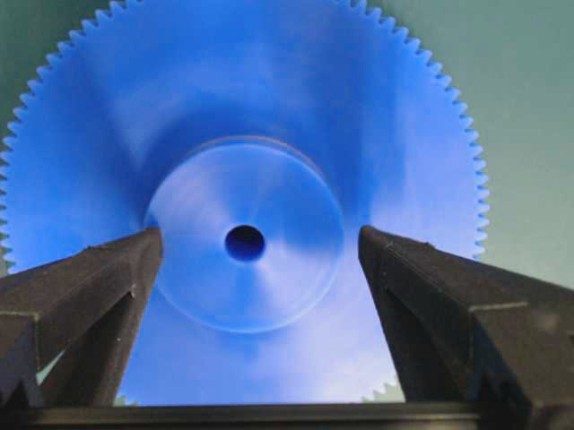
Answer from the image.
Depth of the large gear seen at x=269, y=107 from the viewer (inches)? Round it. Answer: roughly 7 in
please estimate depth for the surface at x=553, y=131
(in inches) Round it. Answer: roughly 7 in
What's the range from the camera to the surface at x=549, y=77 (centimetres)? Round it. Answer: roughly 17 cm
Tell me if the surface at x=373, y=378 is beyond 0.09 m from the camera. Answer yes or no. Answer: yes
